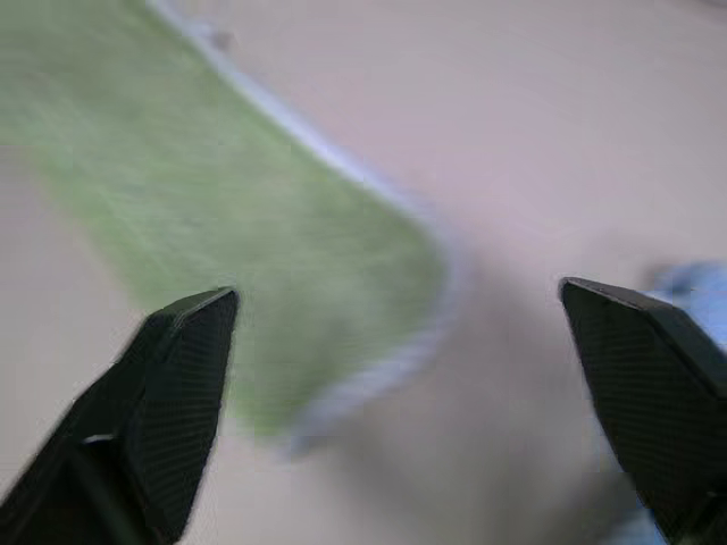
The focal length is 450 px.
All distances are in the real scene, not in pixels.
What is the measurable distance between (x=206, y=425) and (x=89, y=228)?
0.491ft

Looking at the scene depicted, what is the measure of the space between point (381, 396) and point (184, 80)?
0.205 metres

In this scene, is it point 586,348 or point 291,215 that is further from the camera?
point 291,215

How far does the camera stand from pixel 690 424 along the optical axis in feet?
0.206

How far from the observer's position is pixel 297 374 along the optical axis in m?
0.162

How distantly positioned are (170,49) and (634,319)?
11.03 inches

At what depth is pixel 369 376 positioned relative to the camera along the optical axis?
16.4 centimetres

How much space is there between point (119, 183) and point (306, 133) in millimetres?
93

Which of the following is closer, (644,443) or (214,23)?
(644,443)

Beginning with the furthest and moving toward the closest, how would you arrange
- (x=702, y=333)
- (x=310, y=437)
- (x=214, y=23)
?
(x=214, y=23) → (x=310, y=437) → (x=702, y=333)

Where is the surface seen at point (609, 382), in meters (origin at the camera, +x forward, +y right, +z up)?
(0.084, 0.048, -0.021)

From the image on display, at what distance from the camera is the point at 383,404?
0.158m

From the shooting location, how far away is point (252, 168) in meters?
0.218

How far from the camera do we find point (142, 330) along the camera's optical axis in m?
0.072

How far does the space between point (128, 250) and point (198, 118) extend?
0.085 m

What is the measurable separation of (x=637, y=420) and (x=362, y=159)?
177 mm

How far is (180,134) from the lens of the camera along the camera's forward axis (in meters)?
0.226

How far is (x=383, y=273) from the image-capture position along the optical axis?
0.625 feet

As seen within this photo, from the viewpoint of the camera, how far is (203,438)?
79 mm

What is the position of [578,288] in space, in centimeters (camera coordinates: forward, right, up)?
(9.3, 4.6, -0.4)

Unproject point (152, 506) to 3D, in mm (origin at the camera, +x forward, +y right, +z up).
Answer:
(62, -29, -33)

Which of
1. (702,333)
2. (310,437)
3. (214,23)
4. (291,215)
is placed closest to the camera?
(702,333)

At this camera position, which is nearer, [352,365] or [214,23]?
[352,365]
